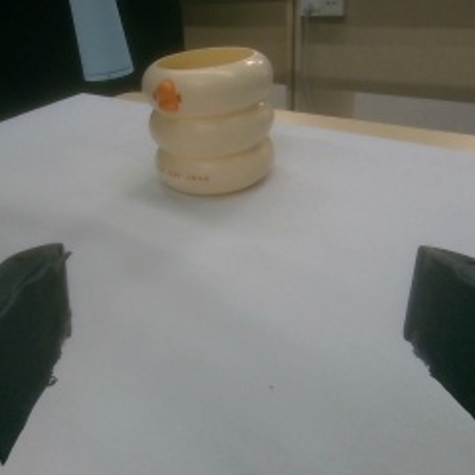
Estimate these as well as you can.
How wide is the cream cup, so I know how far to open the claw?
~3.8 inches
